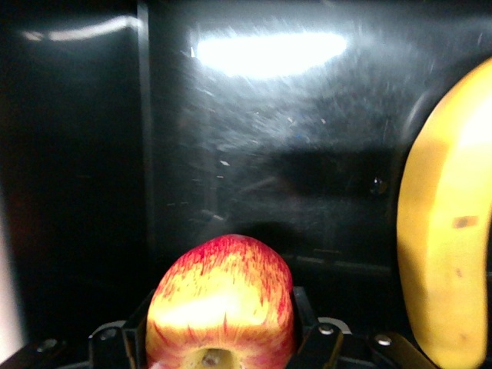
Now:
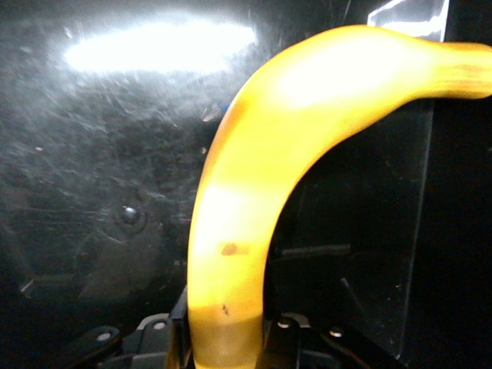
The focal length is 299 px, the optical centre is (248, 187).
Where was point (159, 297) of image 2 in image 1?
[376, 262]
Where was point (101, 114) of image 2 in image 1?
[384, 99]
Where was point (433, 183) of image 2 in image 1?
out of view
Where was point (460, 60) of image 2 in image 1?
out of view
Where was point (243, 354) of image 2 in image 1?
out of view
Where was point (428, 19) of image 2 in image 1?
out of view
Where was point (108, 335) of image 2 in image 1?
on the gripper
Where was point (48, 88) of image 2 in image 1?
[348, 74]
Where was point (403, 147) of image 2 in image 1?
out of view
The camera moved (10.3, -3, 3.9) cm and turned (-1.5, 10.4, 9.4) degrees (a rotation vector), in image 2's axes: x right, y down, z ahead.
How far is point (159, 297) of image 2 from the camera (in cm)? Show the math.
Same point in image 1: (376, 262)
Lens distortion: small
With the camera's turn undone = (376, 262) rotated by (1.5, -10.4, -9.4) degrees = (325, 233)
Disparity in x = 325 - 159 = 166 px
Pixels from centre = 325 - 248 = 77 px
Depth = (focal length · move right - pixels from centre · move ahead) / disparity = (299 · 10.3 - 77 · 3.9) / 166 = (3079.7 - 300.3) / 166 = 2779.4 / 166 = 16.7 cm
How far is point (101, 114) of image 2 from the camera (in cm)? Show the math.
Same point in image 1: (384, 99)
Lens distortion: small
With the camera's turn undone = (384, 99) rotated by (1.5, -10.4, -9.4) degrees = (308, 80)
Disparity in x = 308 - 101 = 207 px
Pixels from centre = 308 - 248 = 60 px
Depth = (focal length · move right - pixels from centre · move ahead) / disparity = (299 · 10.3 - 60 · 3.9) / 207 = (3079.7 - 234) / 207 = 2845.7 / 207 = 13.7 cm
